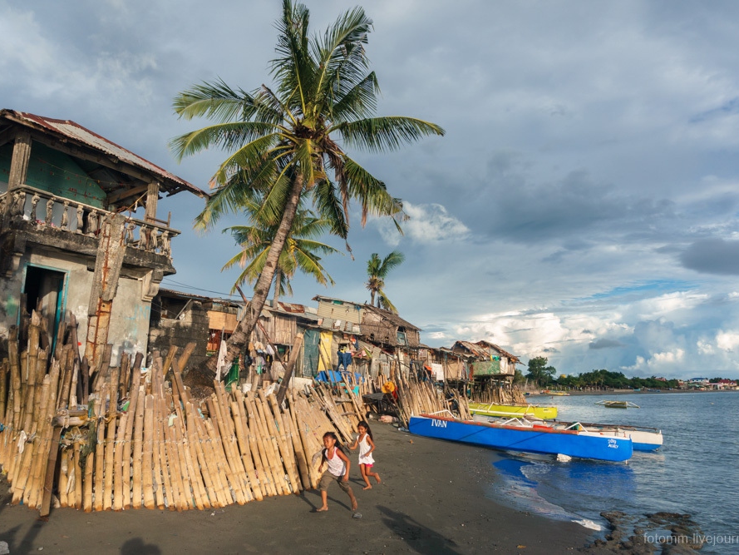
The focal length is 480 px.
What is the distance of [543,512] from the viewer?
10.1 meters

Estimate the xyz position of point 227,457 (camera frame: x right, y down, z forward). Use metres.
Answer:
(-2.22, 2.80, 7.55)

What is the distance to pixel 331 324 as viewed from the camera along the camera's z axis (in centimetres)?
2814

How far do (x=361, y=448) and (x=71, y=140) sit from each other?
10.3 metres

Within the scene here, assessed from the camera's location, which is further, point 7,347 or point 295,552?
point 7,347

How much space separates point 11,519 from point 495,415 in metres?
25.2

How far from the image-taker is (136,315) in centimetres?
1349

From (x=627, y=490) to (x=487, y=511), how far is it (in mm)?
6296

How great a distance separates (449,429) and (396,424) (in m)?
3.45

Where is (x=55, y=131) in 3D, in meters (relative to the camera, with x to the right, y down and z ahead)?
(-7.64, -3.54, 11.85)

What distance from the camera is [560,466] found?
15.7m

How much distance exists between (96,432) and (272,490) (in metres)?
2.95

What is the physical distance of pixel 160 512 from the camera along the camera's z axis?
22.4ft

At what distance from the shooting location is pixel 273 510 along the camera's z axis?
7.63 meters

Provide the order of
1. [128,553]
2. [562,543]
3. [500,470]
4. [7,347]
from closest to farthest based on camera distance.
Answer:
[128,553] < [562,543] < [7,347] < [500,470]

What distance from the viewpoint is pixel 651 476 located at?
1578 centimetres

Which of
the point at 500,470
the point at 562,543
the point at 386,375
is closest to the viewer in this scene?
the point at 562,543

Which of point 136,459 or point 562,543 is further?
point 562,543

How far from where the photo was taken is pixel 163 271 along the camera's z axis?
1371cm

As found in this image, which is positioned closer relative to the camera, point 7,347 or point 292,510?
point 292,510

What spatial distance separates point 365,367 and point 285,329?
604 cm

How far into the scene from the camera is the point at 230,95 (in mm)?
13723

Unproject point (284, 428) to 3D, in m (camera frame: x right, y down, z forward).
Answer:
(-1.46, 2.62, 8.34)
